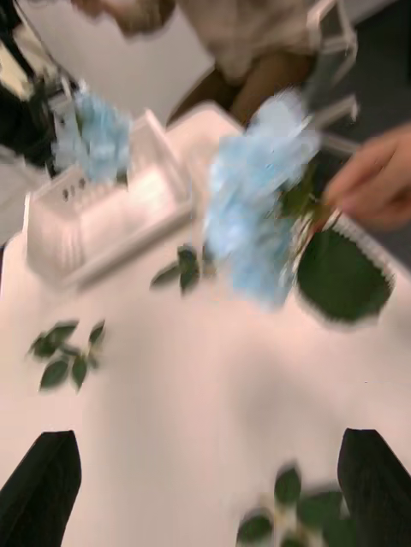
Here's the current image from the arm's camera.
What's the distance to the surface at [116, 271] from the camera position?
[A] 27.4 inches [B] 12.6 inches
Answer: A
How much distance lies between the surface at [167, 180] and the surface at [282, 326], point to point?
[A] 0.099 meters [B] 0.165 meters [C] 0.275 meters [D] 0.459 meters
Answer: D
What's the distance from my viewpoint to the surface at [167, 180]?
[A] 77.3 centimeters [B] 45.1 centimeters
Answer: A
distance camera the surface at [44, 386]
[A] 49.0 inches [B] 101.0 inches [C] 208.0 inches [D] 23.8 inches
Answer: D
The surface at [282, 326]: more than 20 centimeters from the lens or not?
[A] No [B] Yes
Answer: B
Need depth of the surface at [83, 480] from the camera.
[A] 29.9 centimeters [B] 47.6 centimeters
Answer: B
